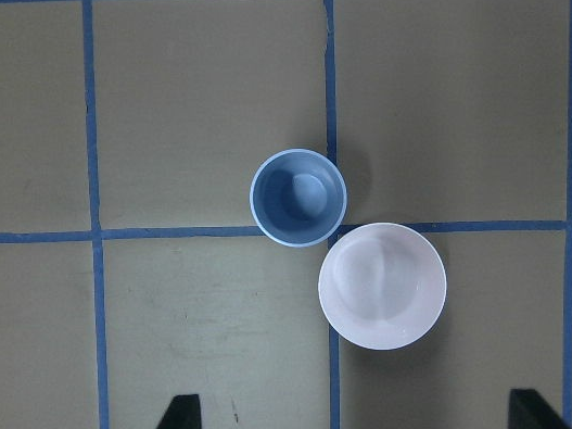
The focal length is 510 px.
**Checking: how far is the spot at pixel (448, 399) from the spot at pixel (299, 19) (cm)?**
41.4 cm.

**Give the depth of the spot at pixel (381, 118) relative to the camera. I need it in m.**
0.499 m.

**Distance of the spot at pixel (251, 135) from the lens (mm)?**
511 mm.

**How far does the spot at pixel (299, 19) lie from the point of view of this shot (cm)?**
49.5 cm.

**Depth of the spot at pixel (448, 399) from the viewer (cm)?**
51.8 cm.

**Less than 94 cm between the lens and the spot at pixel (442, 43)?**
Yes.

